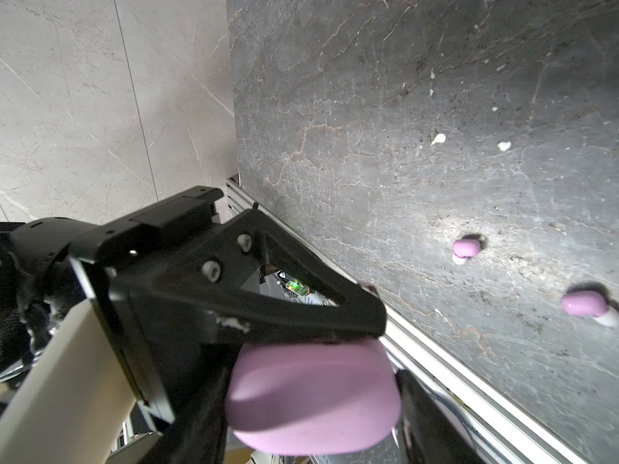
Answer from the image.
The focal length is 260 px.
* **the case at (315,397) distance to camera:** 3.2 inches
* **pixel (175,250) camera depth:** 3.7 inches
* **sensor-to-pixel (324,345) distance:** 3.3 inches
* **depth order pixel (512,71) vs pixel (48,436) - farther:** pixel (512,71)
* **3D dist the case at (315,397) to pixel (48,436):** 3.0 inches
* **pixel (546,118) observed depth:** 6.8 inches
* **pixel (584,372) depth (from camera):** 7.4 inches
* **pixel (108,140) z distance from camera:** 21.5 inches
